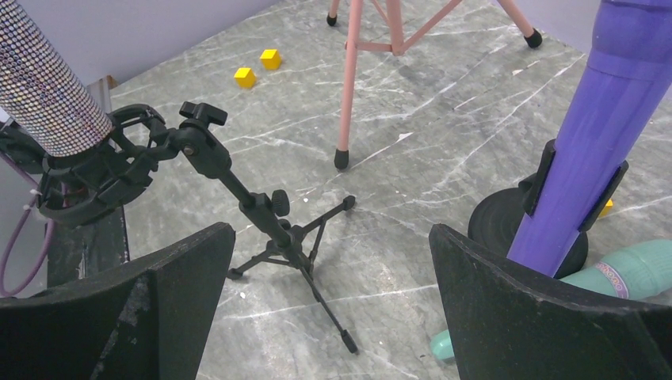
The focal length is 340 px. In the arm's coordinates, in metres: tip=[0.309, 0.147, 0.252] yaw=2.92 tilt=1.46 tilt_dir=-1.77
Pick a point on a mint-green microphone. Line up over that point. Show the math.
Mint-green microphone: pixel (631, 275)
Going straight down, the gripper lands at: (389, 337)
Error right in the image ≈ 0.217 m
Error up in the image ≈ 0.033 m
Image right, in the arm's axes = (cos(yaw), sin(yaw)) = (cos(2.92), sin(2.92)) = (-0.976, 0.220)
Image up, in the arm's axes = (-sin(yaw), cos(yaw)) = (-0.220, -0.976)
Move = error right × image right + error up × image up = 0.217 × (-0.976, 0.220) + 0.033 × (-0.220, -0.976) = (-0.219, 0.016) m
New position = tip + move = (0.309, 0.147) + (-0.219, 0.016) = (0.090, 0.163) m
Distance to move = √((-0.219)² + 0.016²) = 0.220 m
Lined up before the move (within 0.02 m)? 0.220 ≥ 0.02, so no
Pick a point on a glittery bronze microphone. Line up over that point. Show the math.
Glittery bronze microphone: pixel (47, 102)
Going straight down, the gripper lands at: (389, 337)
Error right in the image ≈ -0.147 m
Error up in the image ≈ 0.073 m
Image right, in the arm's axes = (cos(yaw), sin(yaw)) = (cos(2.92), sin(2.92)) = (-0.976, 0.220)
Image up, in the arm's axes = (-sin(yaw), cos(yaw)) = (-0.220, -0.976)
Move = error right × image right + error up × image up = -0.147 × (-0.976, 0.220) + 0.073 × (-0.220, -0.976) = (0.127, -0.104) m
New position = tip + move = (0.309, 0.147) + (0.127, -0.104) = (0.436, 0.043) m
Distance to move = √(0.127² + (-0.104)²) = 0.164 m
Lined up before the move (within 0.02 m)? 0.164 ≥ 0.02, so no
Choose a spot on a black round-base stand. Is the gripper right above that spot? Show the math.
Black round-base stand: pixel (498, 214)
Going straight down, the gripper lands at: (389, 337)
Error right in the image ≈ 0.130 m
Error up in the image ≈ 0.118 m
Image right, in the arm's axes = (cos(yaw), sin(yaw)) = (cos(2.92), sin(2.92)) = (-0.976, 0.220)
Image up, in the arm's axes = (-sin(yaw), cos(yaw)) = (-0.220, -0.976)
Move = error right × image right + error up × image up = 0.130 × (-0.976, 0.220) + 0.118 × (-0.220, -0.976) = (-0.153, -0.087) m
New position = tip + move = (0.309, 0.147) + (-0.153, -0.087) = (0.156, 0.060) m
Distance to move = √((-0.153)² + (-0.087)²) = 0.176 m
Lined up (within 0.02 m)? 0.176 ≥ 0.02, so no
